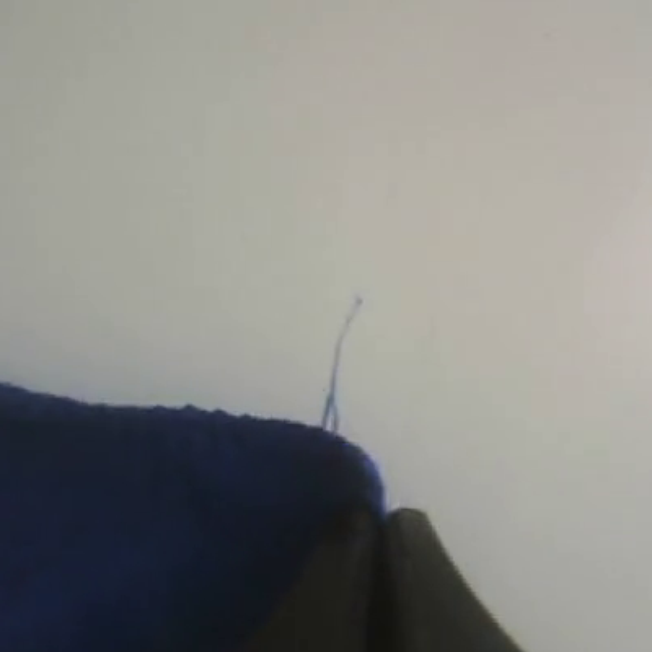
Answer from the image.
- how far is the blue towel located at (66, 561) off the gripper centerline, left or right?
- That's 2 inches left.
